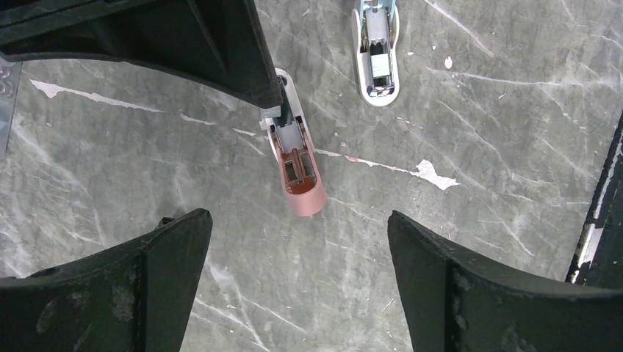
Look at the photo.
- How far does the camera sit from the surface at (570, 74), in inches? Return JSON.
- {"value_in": 9.0}
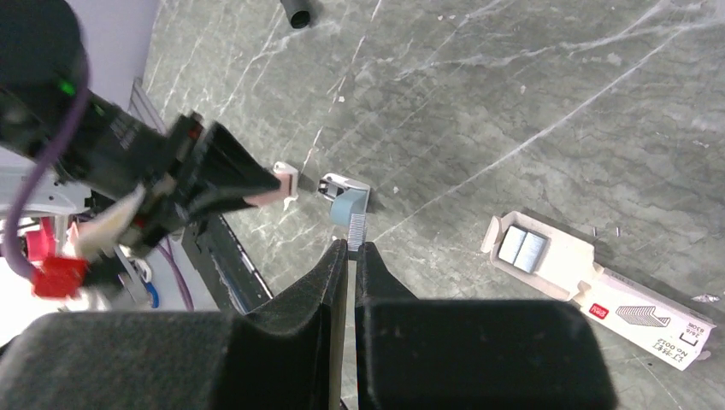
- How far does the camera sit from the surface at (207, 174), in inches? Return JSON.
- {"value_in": 10.9}
